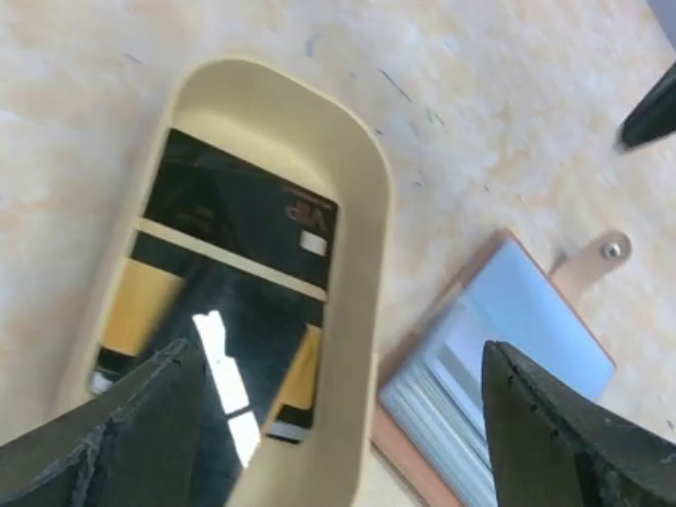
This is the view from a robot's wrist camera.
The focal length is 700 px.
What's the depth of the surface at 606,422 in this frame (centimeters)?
About 9.9 centimeters from the camera.

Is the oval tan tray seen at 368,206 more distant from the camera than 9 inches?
Yes

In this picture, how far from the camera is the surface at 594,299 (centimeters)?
Looks like 42.3 centimeters.

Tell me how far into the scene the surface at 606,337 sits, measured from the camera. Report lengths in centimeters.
I'd say 41.3 centimeters.

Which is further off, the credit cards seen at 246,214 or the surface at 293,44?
The surface at 293,44 is more distant.

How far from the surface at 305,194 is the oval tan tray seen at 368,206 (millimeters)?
Estimated: 29 millimeters.

